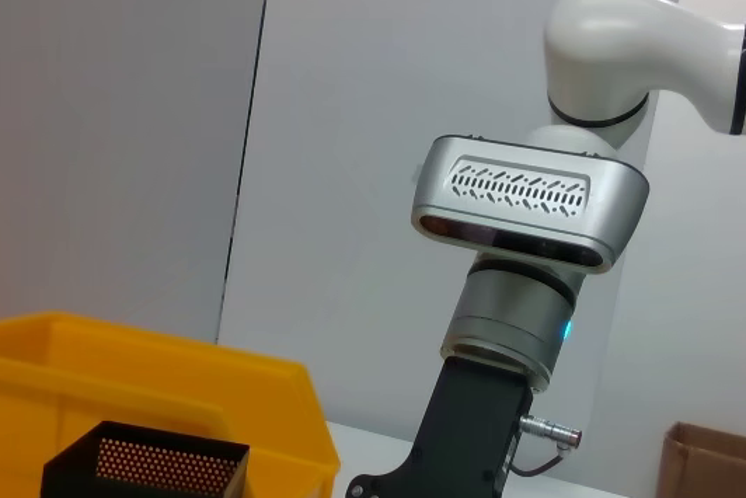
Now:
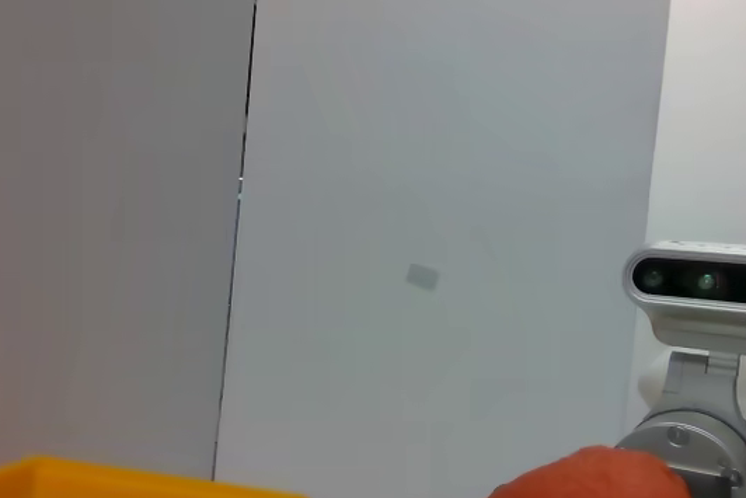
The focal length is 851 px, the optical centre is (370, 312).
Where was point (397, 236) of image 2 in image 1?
[406, 134]
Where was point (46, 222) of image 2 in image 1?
[67, 89]
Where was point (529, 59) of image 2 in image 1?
out of view
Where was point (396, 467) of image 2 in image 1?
[389, 358]
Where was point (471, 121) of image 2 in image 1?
[489, 21]
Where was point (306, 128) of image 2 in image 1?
[324, 18]
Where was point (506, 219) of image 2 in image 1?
[515, 124]
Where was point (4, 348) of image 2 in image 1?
[24, 208]
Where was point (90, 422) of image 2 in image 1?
[101, 289]
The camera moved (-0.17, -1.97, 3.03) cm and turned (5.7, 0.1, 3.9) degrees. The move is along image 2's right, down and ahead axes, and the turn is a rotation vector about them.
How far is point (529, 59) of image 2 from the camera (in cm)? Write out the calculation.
Same point in image 1: out of view, so can't triangulate
Depth by eye ≈ 81.6 cm
